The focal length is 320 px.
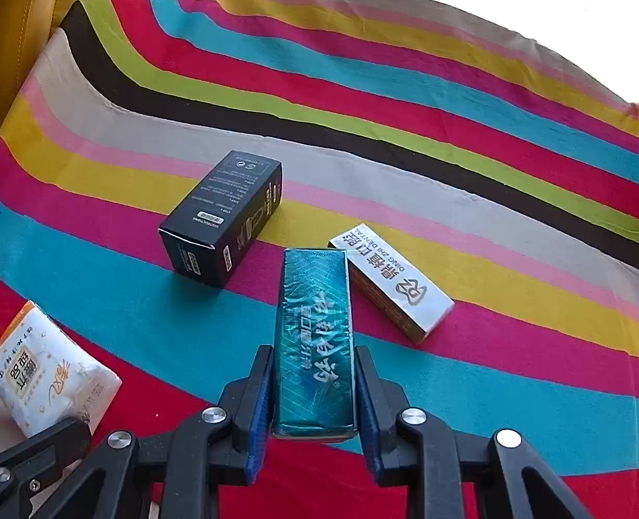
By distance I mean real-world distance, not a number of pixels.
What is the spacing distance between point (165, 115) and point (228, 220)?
0.757 feet

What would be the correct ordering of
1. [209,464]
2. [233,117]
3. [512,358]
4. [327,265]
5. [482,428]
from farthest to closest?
1. [233,117]
2. [512,358]
3. [482,428]
4. [327,265]
5. [209,464]

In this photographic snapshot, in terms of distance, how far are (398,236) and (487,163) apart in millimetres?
183

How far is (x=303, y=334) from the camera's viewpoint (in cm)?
10.4

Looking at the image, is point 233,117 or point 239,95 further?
point 239,95

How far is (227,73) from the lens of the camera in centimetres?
35.2

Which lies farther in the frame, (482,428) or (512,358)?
(512,358)

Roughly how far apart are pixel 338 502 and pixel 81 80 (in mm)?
447

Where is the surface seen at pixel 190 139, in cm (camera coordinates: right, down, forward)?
(-12.5, -11.9, 28.0)

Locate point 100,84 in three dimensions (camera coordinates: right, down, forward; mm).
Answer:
(-257, -211, 272)

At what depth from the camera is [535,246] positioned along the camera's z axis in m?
0.240

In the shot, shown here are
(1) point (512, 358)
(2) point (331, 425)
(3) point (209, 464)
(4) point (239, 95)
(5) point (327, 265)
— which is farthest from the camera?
(4) point (239, 95)

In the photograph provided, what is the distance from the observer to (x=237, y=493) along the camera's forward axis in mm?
114

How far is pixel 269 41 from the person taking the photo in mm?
380

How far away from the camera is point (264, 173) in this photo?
0.190 metres

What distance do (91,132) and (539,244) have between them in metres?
0.467

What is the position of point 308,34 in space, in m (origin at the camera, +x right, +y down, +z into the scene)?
(-0.014, -0.332, 0.388)

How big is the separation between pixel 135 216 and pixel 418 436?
231 millimetres

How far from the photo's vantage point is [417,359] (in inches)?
6.56

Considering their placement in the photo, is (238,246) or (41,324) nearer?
(41,324)

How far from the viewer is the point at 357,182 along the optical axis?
25.8 centimetres

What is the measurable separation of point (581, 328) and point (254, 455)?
25.7 centimetres

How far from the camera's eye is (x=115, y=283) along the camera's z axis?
17.5 cm
